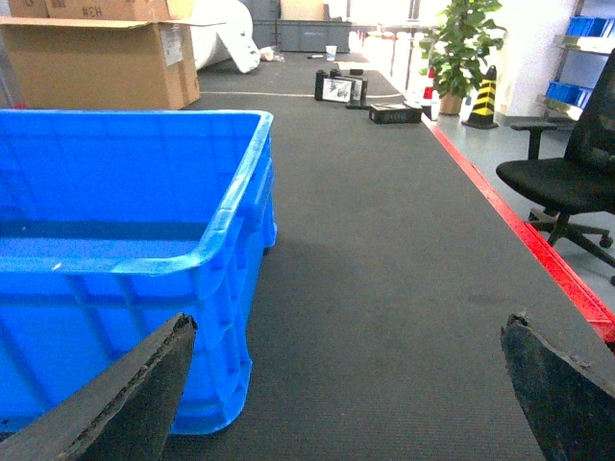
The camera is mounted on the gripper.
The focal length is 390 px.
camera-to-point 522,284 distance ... 47.7 centimetres.
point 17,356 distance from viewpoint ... 24.9 centimetres.
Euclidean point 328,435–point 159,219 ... 38.4 centimetres.
